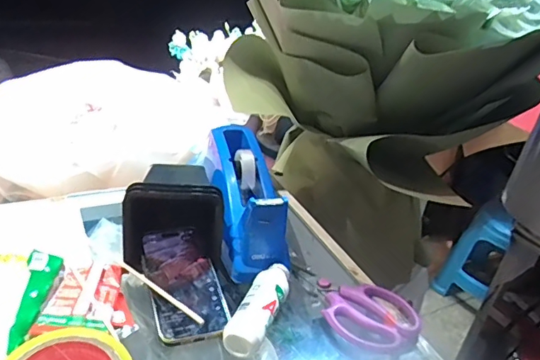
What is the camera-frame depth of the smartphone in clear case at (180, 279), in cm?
51.1
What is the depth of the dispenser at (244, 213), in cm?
61.1
